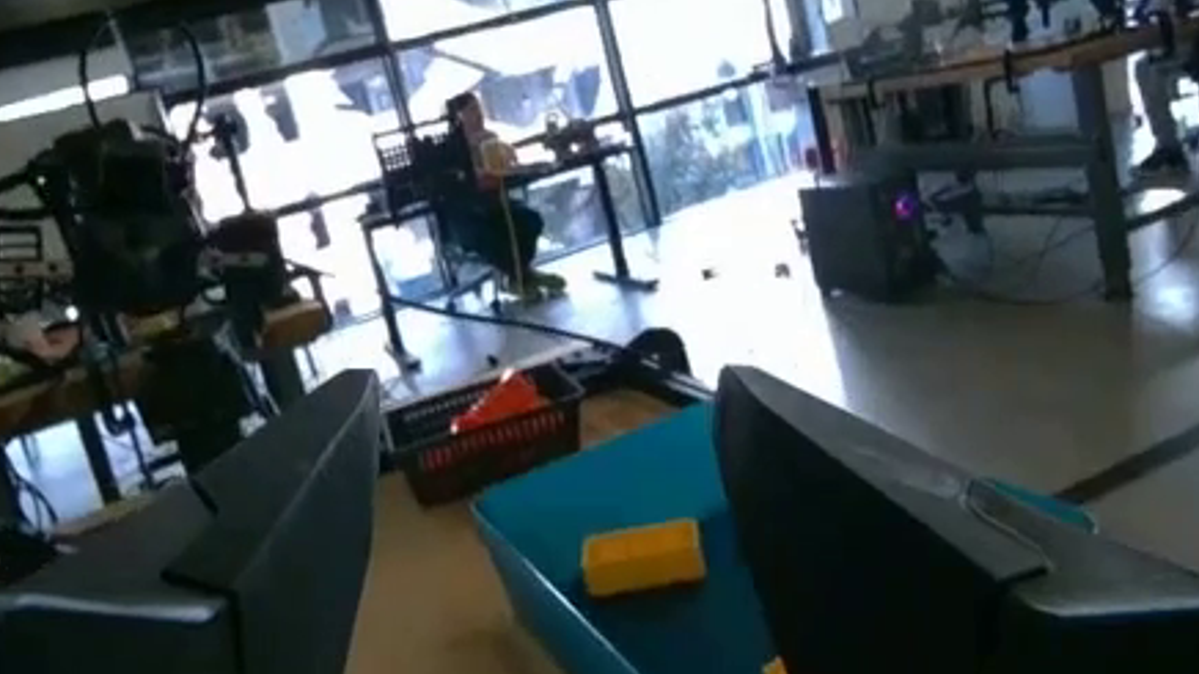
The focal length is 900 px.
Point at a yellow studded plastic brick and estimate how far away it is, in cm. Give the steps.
Pixel: (639, 559)
Endpoints: (585, 567), (699, 548)
Span in pixels = sqrt((699 - 585)**2 + (567 - 548)**2) = 116 px
Actual span ~ 6.3 cm
Distance from the camera = focal length * actual span / span in pixels = 900 * 6.3 / 116 = 48.9 cm
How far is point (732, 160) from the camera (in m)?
4.852
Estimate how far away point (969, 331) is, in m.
3.083
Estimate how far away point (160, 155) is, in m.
0.604
